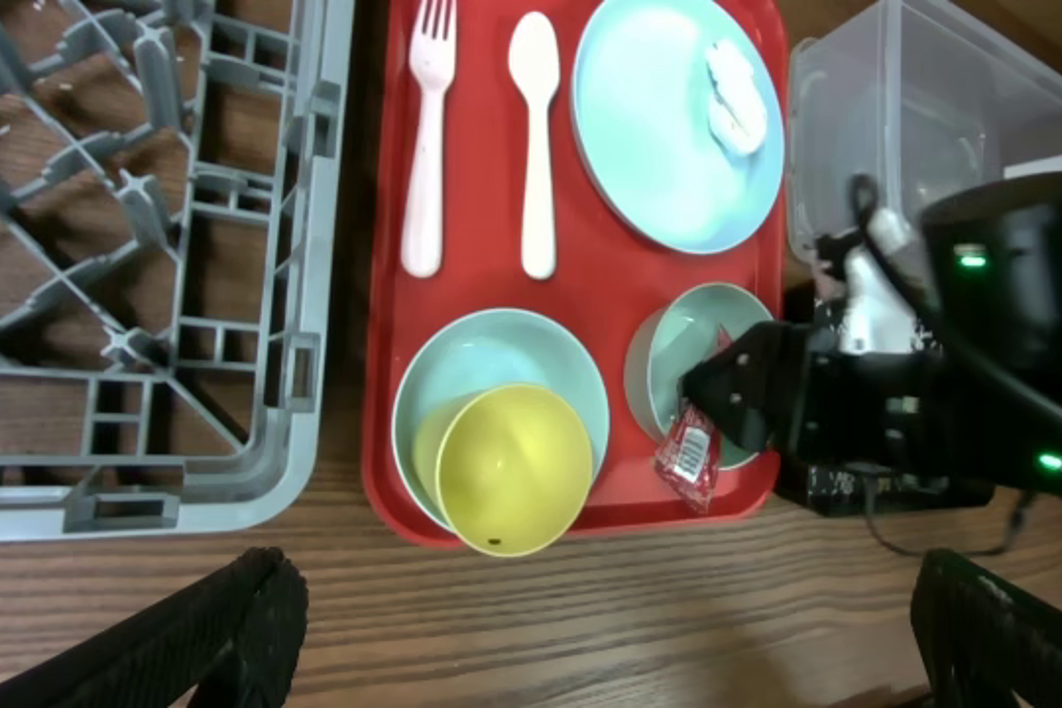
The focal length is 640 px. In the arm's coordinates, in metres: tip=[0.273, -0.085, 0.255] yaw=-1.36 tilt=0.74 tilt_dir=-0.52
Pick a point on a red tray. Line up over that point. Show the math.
Red tray: pixel (618, 278)
Going straight down, the gripper lands at: (329, 450)
Gap right in the picture: about 0.172 m
Gap up in the picture: about 0.107 m
Picture right, in the arm's axes = (cos(yaw), sin(yaw)) = (cos(-1.36), sin(-1.36)) = (0.209, -0.978)
Picture up, in the arm's axes = (-sin(yaw), cos(yaw)) = (0.978, 0.209)
Move = gap right * picture right + gap up * picture up = 0.172 * (0.209, -0.978) + 0.107 * (0.978, 0.209) = (0.141, -0.146) m
New position = tip + move = (0.273, -0.085) + (0.141, -0.146) = (0.414, -0.231) m
Distance to move = sqrt(0.141^2 + (-0.146)^2) = 0.203 m
Lined up to begin with (within 0.02 m)? 0.203 >= 0.02, so no
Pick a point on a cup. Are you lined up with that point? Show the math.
Cup: pixel (675, 337)
Going straight down, the gripper lands at: (329, 450)
Gap right in the picture: about 0.215 m
Gap up in the picture: about 0.071 m
Picture right, in the arm's axes = (cos(yaw), sin(yaw)) = (cos(-1.36), sin(-1.36)) = (0.209, -0.978)
Picture up, in the arm's axes = (-sin(yaw), cos(yaw)) = (0.978, 0.209)
Move = gap right * picture right + gap up * picture up = 0.215 * (0.209, -0.978) + 0.071 * (0.978, 0.209) = (0.114, -0.195) m
New position = tip + move = (0.273, -0.085) + (0.114, -0.195) = (0.387, -0.280) m
Distance to move = sqrt(0.114^2 + (-0.195)^2) = 0.226 m
Lined up (within 0.02 m)? 0.226 >= 0.02, so no
